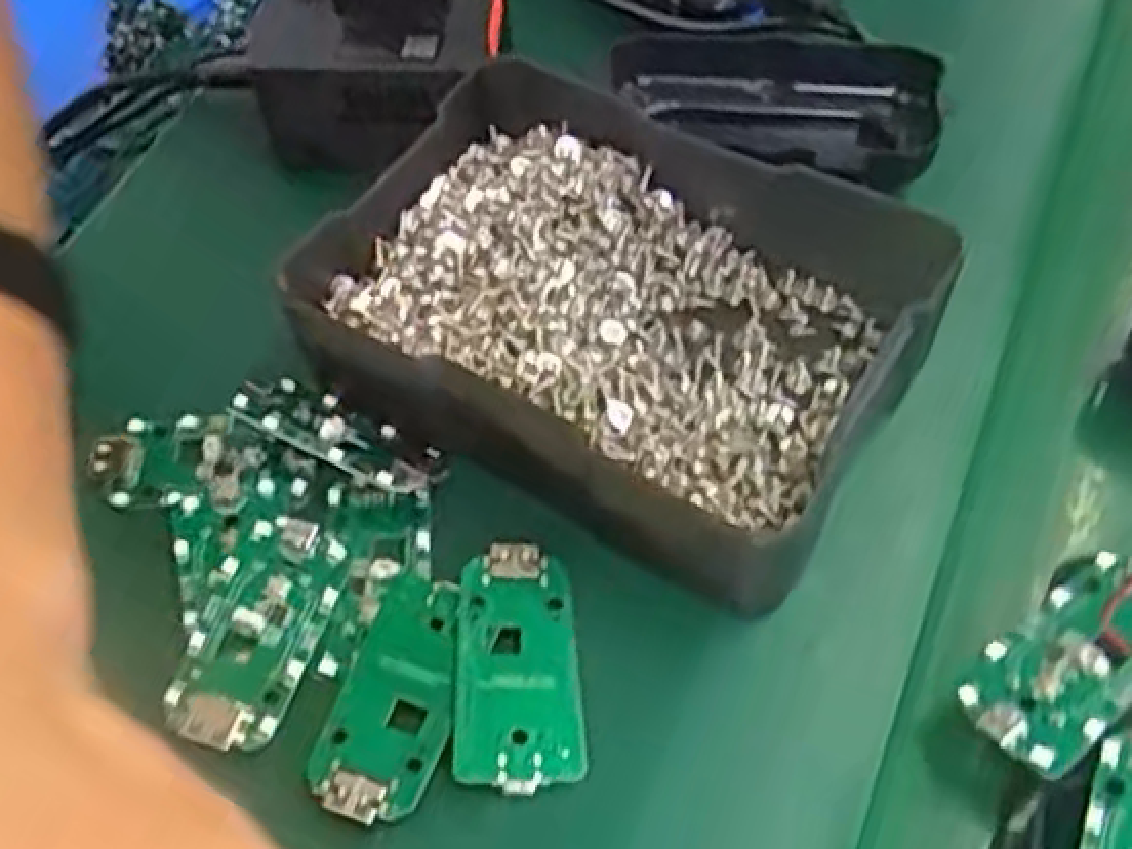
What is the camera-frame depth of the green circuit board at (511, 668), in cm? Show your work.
Opposite edges: (519, 542), (519, 795)
Real span parallel to the image plane ≈ 6.5 cm
Span in the image = 795 - 542 = 253 px
Focal length ≈ 1170 px
Depth = focal length × real span / span in the image = 1170 × 6.5 / 253 = 30.1 cm
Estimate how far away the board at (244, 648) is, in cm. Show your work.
Opposite edges: (301, 520), (196, 744)
Real span parallel to the image plane ≈ 6.5 cm
Span in the image = √((301 - 196)² + (744 - 520)²) = 247 px
Depth = focal length × real span / span in the image = 1170 × 6.5 / 247 = 30.8 cm
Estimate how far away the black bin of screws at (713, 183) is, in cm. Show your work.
Opposite edges: (298, 244), (822, 531)
Real span parallel to the image plane ≈ 17.2 cm
Span in the image = √((822 - 298)² + (531 - 244)²) = 597 px
Depth = focal length × real span / span in the image = 1170 × 17.2 / 597 = 33.7 cm
